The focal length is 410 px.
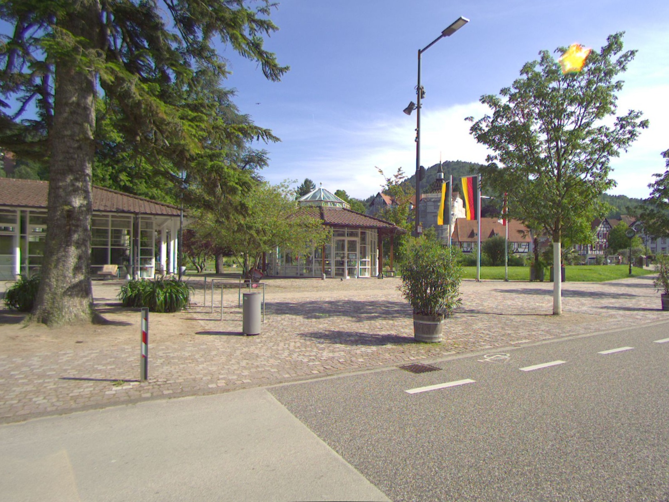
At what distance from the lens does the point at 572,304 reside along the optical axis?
13.2 metres

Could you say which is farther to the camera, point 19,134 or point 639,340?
point 19,134

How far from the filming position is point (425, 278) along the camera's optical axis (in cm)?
746

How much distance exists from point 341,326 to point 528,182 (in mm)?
7213

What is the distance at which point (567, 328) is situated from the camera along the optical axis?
9.08 metres

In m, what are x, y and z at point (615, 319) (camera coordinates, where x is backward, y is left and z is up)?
(-10.45, -7.24, -1.69)

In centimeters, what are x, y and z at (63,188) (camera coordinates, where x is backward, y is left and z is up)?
(-835, 542, 120)

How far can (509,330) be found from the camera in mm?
8721

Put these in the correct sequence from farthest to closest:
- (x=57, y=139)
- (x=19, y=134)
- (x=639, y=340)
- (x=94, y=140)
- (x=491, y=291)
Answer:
(x=491, y=291) → (x=19, y=134) → (x=94, y=140) → (x=57, y=139) → (x=639, y=340)

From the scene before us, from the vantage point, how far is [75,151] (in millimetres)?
8510

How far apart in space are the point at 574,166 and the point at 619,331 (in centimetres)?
595

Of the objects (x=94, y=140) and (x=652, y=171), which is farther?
(x=652, y=171)

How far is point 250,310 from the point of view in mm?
8015

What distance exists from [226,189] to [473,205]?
23.0 metres

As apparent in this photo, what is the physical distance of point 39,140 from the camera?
32.2 ft

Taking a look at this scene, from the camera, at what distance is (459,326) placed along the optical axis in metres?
9.07

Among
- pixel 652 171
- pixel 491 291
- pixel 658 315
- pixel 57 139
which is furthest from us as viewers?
pixel 652 171

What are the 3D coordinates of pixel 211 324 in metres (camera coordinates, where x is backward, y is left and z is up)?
(-8.76, 2.59, -1.49)

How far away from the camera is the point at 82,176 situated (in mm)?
8642

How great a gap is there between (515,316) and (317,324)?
17.1ft

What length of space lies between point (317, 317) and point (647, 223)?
54.1 feet

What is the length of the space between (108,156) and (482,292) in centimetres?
5318
